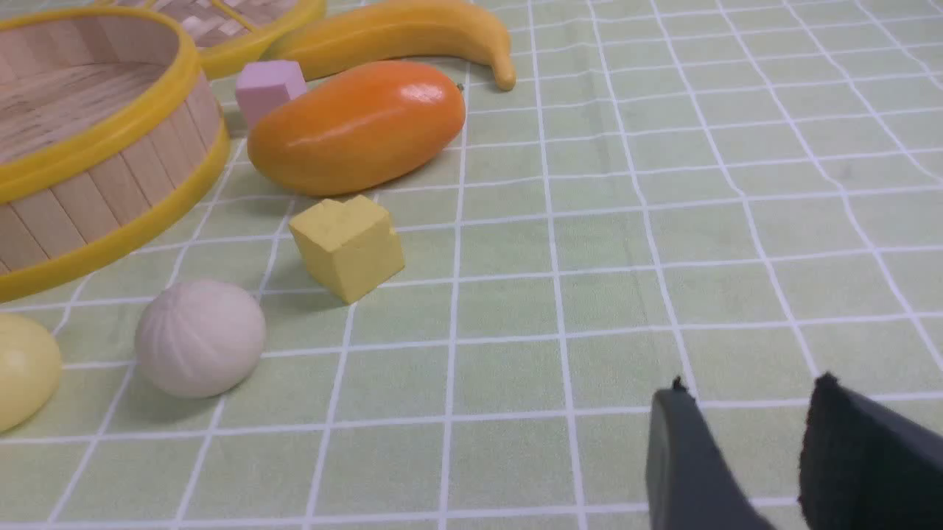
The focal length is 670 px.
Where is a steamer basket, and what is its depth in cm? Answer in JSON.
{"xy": [95, 184], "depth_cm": 33.6}
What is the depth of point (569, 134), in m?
0.407
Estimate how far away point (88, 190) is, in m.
0.335
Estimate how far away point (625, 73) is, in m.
0.453
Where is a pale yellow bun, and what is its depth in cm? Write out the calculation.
Position in the image: (21, 372)
Edge pixels: (31, 319), (31, 417)
Size in the image = 417 − 319 = 98 px
Actual size ≈ 4.1 cm
Depth = focal length × actual size ÷ size in the image = 670 × 4.1 ÷ 98 = 28.0 cm
